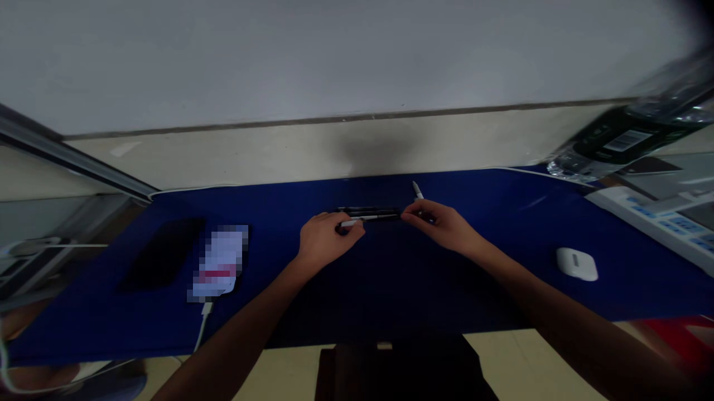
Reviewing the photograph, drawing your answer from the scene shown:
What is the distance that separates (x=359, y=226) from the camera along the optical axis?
272 millimetres

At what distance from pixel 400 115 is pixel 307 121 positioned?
17.2 centimetres

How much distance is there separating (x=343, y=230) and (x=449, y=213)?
17.4cm

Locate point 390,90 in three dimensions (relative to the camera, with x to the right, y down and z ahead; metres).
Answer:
(0.045, -0.255, 0.312)

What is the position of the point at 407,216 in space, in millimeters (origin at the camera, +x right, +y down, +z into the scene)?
(68, 39, 282)

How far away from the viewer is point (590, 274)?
0.880 feet

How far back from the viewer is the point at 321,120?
0.321 meters

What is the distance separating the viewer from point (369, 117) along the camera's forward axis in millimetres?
326

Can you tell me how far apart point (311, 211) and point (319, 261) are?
158mm

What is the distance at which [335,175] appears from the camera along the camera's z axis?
0.412m

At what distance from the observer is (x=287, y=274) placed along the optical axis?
0.827 ft

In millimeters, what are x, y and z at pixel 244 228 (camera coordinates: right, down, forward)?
(-251, 84, 366)

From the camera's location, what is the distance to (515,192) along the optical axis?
444 mm

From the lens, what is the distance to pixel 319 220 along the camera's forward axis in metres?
0.271

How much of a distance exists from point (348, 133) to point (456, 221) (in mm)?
283

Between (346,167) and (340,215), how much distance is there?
0.570ft

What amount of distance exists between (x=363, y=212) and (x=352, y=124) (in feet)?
0.752

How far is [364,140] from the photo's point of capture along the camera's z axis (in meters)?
0.354
